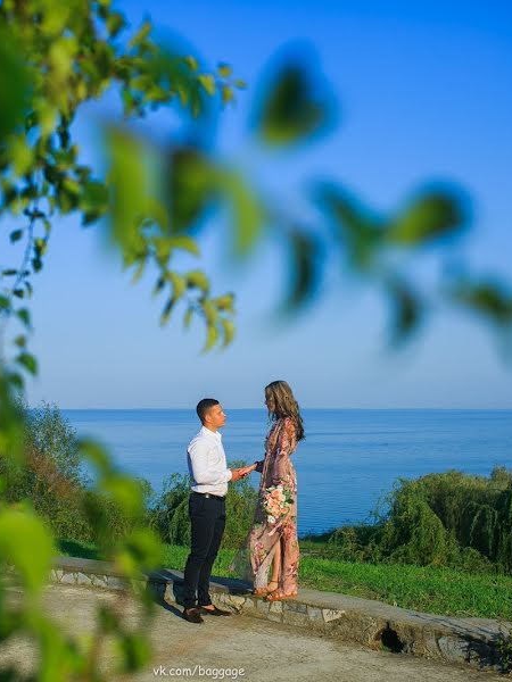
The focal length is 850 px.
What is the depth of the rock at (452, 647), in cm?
569.5
